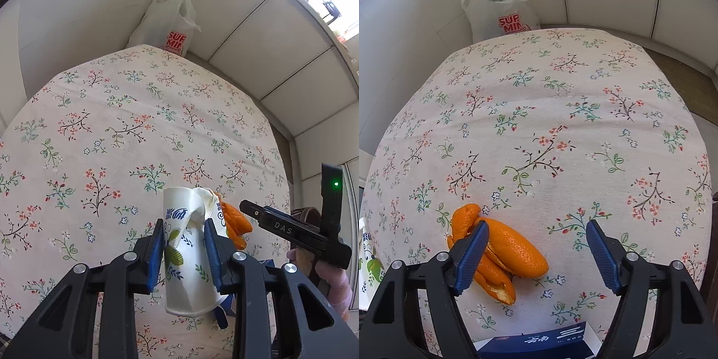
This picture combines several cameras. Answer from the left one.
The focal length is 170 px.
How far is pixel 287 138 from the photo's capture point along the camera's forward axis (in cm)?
106.1

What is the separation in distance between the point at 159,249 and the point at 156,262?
14mm

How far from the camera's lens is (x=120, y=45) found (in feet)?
1.80

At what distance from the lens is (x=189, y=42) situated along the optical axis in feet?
2.12

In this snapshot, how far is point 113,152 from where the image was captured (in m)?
0.22

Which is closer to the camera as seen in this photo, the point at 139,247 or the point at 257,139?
the point at 139,247

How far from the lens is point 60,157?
181mm

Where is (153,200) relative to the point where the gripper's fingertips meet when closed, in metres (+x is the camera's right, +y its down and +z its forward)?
(-0.039, -0.009, 0.093)

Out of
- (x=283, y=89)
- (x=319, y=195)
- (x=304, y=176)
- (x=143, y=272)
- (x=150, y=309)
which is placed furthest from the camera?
(x=304, y=176)

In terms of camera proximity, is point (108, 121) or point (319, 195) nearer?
point (108, 121)

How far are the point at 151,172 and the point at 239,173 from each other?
17.6cm

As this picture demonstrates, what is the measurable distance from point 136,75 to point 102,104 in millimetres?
108

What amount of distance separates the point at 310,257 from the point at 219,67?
0.99 meters

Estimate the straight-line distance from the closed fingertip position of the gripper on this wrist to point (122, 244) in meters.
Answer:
0.10

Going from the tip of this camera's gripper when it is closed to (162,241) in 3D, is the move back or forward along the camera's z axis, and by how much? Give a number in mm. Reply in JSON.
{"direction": "back", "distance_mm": 29}

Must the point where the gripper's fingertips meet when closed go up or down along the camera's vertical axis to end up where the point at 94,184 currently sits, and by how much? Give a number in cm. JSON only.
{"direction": "up", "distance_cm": 3.0}

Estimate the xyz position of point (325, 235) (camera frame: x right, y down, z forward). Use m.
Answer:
(0.156, 0.059, 0.124)

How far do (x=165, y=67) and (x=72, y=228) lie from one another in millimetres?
372

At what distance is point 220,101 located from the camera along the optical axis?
14.80 inches

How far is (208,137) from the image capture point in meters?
0.31

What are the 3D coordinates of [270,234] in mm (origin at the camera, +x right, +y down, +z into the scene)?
(191, 114, 307)

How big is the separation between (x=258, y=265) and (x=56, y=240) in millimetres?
201

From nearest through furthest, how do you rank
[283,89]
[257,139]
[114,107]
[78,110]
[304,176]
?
[78,110] → [114,107] → [257,139] → [283,89] → [304,176]

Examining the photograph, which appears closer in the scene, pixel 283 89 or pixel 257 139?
pixel 257 139

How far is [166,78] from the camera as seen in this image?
320 millimetres

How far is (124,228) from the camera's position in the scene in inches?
7.62

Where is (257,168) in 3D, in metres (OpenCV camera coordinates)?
(0.174, -0.026, 0.351)
